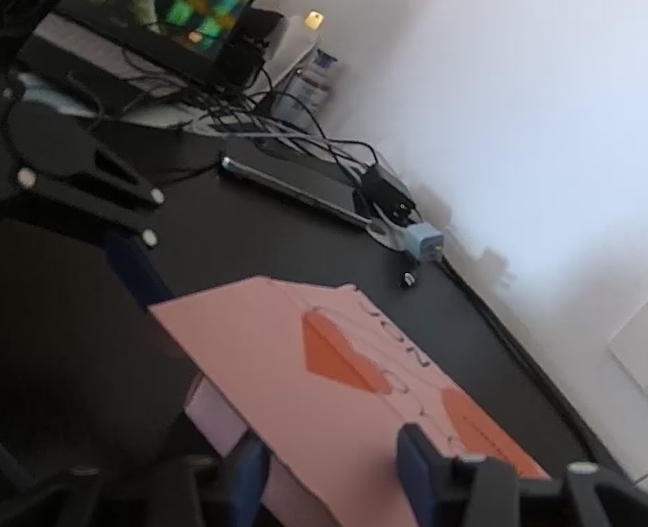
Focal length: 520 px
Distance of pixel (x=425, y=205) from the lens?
65.6cm
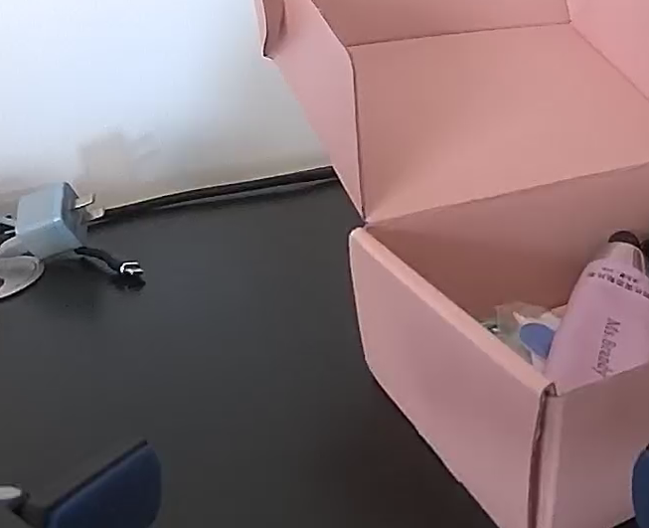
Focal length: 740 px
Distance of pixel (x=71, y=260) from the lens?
41.2cm
